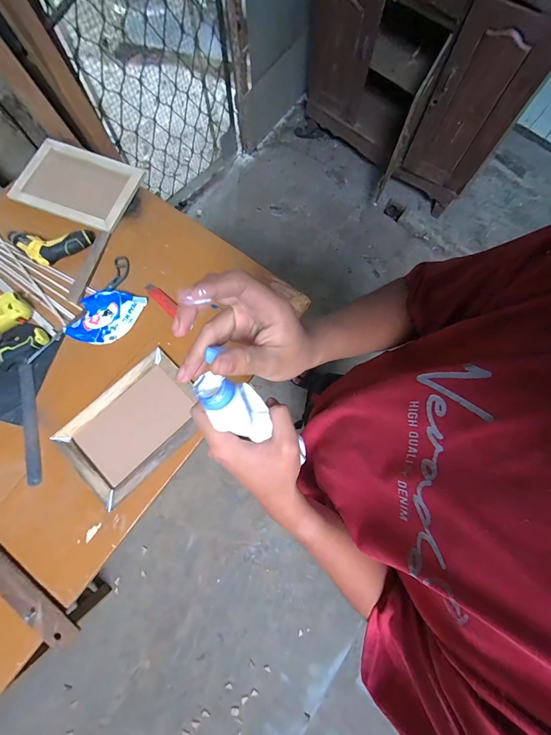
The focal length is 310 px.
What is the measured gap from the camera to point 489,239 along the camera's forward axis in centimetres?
172.2

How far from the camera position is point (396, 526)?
31.1 cm

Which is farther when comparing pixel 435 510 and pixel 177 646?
pixel 177 646

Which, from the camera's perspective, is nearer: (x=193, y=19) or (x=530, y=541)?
(x=530, y=541)

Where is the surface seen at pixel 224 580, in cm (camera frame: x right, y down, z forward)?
(-21.8, 91.3, 134.9)

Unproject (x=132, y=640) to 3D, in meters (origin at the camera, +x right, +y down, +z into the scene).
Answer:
(-0.584, 1.117, 1.289)

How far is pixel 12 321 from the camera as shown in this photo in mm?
713

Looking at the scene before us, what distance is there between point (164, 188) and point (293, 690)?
7.654ft

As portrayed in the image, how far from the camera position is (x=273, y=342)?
28.1 cm

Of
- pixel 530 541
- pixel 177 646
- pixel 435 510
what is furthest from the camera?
pixel 177 646

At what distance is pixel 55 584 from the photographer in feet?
2.04

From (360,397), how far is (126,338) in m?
0.60

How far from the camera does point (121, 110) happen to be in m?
1.21

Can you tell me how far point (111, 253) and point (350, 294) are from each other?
3.968 ft

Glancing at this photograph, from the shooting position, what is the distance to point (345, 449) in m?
0.41

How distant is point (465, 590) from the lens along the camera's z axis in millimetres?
226

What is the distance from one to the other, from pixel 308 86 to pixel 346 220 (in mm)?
731

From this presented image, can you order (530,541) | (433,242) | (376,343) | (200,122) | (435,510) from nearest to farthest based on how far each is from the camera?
1. (530,541)
2. (435,510)
3. (376,343)
4. (200,122)
5. (433,242)

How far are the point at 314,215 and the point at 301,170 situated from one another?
0.30 metres

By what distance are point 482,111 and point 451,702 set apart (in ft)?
5.72

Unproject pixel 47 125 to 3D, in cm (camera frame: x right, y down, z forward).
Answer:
(-62.3, -66.2, 86.0)

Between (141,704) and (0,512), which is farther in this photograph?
(141,704)

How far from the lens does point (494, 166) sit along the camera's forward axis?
180.2 cm
